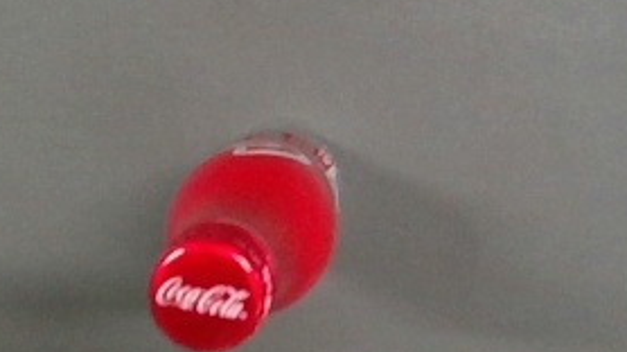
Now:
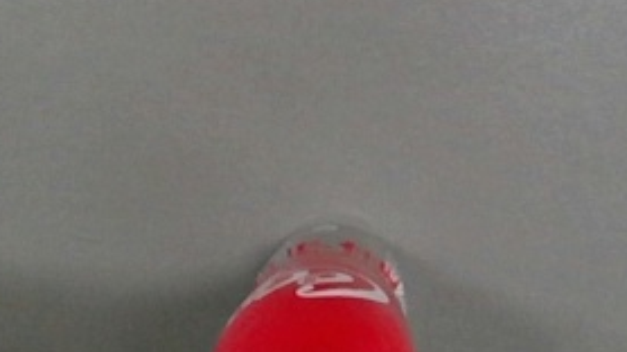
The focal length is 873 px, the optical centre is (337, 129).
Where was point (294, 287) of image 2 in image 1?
[232, 150]
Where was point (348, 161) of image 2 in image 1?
[290, 72]
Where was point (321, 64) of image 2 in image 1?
out of view
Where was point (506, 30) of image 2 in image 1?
out of view
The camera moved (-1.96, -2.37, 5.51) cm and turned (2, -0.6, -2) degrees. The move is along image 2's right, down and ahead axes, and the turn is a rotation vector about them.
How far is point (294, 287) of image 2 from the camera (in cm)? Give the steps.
Match in image 1: (232, 150)
Lens distortion: small
With the camera's turn undone = (232, 150) rotated by (-2, 0.6, 2) degrees = (240, 177)
Shift in y = 177 - 287 = -110 px
Pixels from centre = 177 - 129 = 48 px
Depth = (focal length * move down - pixels from centre * move ahead) / shift = (873 * (-2.37) - 48 * 5.51) / (-110) = (-2069.01 - 264.48) / (-110) = -2333.49 / (-110) = 21.2 cm
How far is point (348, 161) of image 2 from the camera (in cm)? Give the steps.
Match in image 1: (290, 72)
Lens distortion: small
With the camera's turn undone = (290, 72) rotated by (-2, 0.6, 2) degrees = (301, 101)
Shift in y = 101 - 161 = -60 px
Pixels from centre = 101 - 129 = -28 px
Depth = (focal length * move down - pixels from centre * move ahead) / shift = (873 * (-2.37) - (-28) * 5.51) / (-60) = (-2069.01 - (-154.28)) / (-60) = -1914.73 / (-60) = 31.9 cm
